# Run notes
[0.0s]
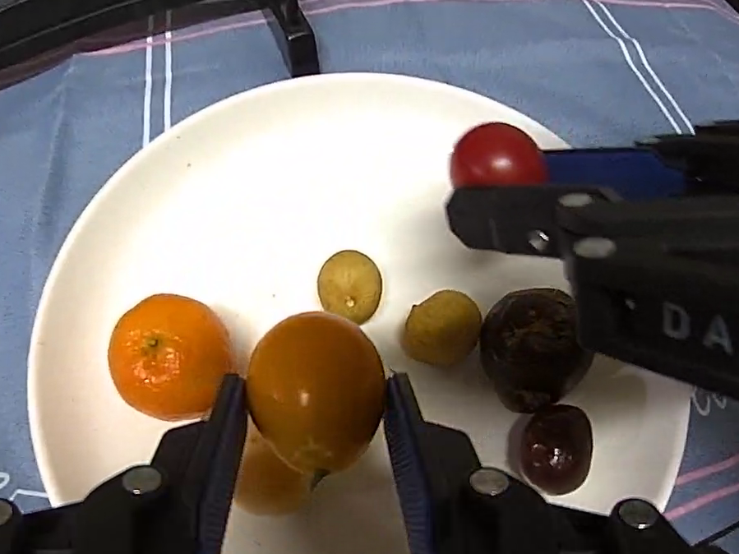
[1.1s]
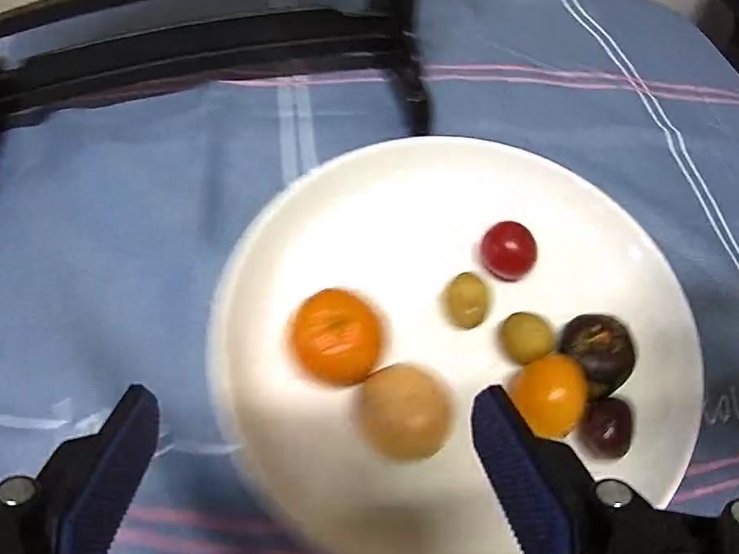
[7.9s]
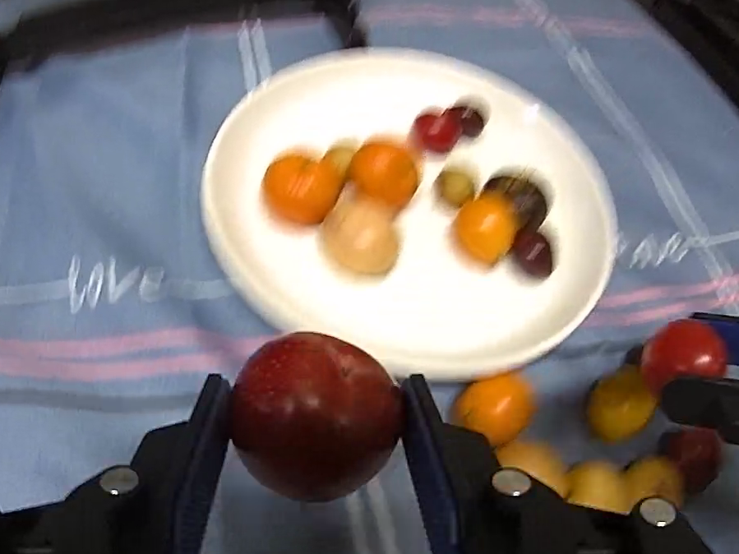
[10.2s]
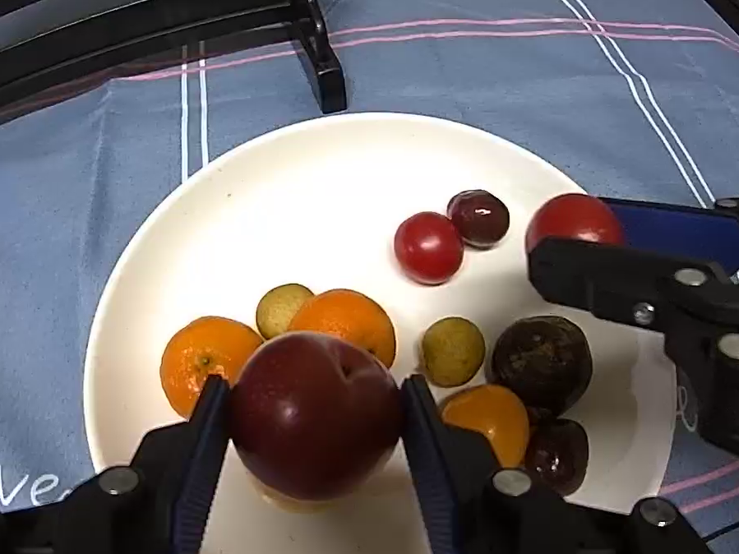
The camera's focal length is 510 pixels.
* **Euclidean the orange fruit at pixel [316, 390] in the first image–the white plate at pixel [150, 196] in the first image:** 14cm
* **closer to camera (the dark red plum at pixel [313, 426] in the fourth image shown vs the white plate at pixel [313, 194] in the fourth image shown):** the dark red plum
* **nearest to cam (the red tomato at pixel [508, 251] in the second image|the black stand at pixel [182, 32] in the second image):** the red tomato
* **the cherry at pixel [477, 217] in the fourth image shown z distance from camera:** 22cm
